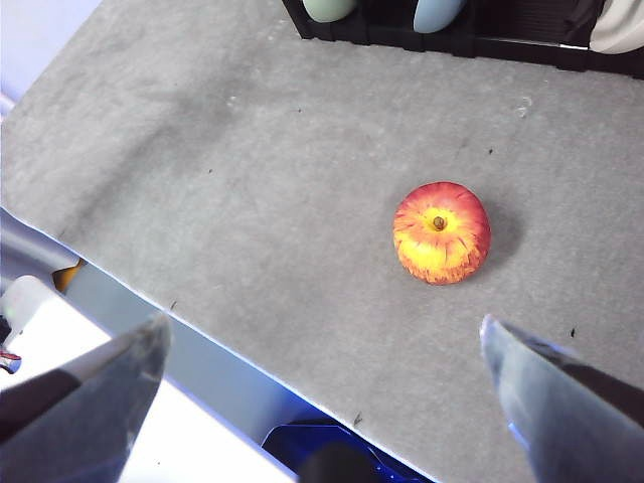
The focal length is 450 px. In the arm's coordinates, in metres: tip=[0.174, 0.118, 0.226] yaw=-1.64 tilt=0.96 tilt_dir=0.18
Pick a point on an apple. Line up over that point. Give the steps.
Apple: at (442, 232)
Spot straight below the gripper: (432, 435)
Gap right in the picture ≈ 0.029 m
Gap up in the picture ≈ 0.117 m
Picture right, in the arm's axes = (cos(yaw), sin(yaw)) = (cos(-1.64), sin(-1.64)) = (-0.069, -0.998)
Picture up, in the arm's axes = (-sin(yaw), cos(yaw)) = (0.998, -0.069)
Move = gap right × picture right + gap up × picture up = 0.029 × (-0.069, -0.998) + 0.117 × (0.998, -0.069) = (0.115, -0.037) m
Goal = tip + move = (0.174, 0.118) + (0.115, -0.037) = (0.289, 0.081) m
Length of the move = √(0.115² + (-0.037)²) = 0.121 m
Lined up before the move (within 0.02 m)? 0.121 ≥ 0.02, so no
